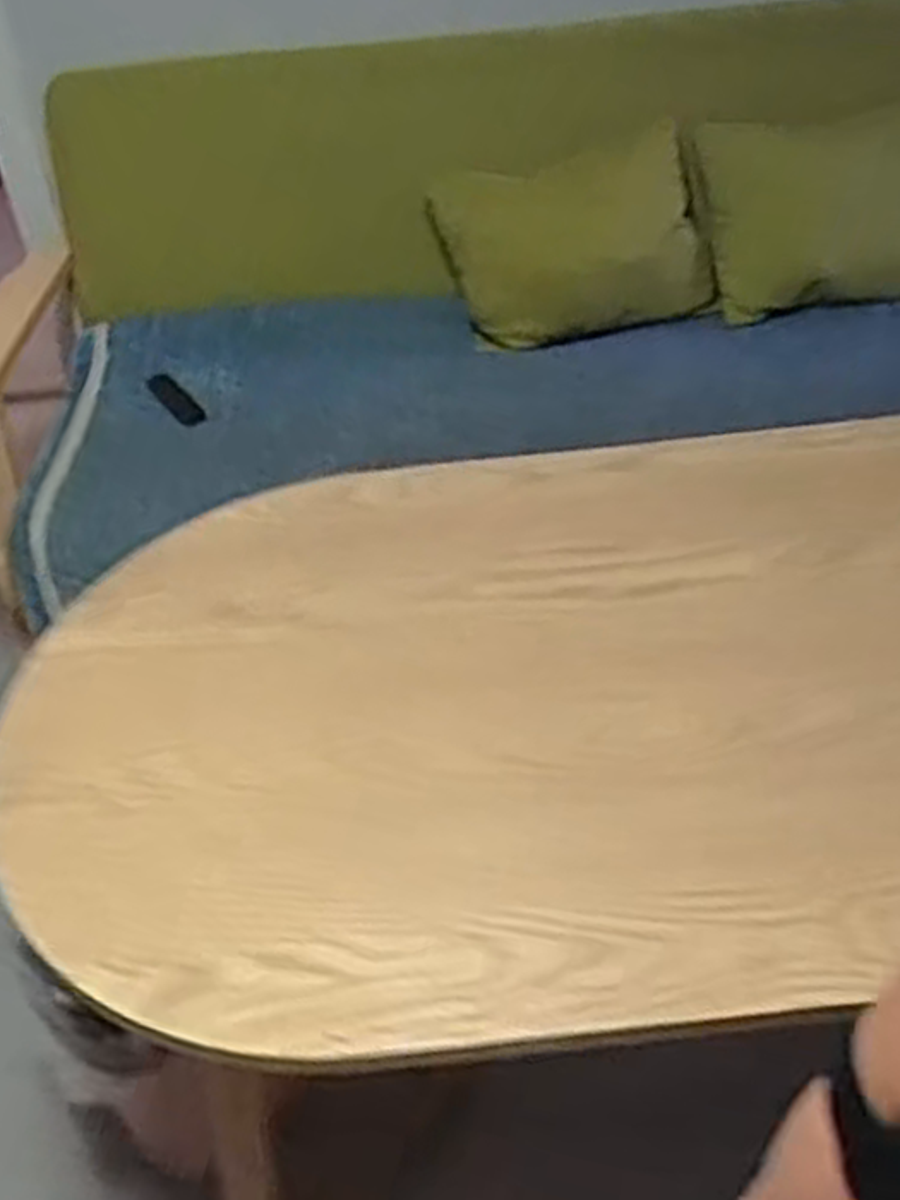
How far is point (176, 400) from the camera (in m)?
1.820
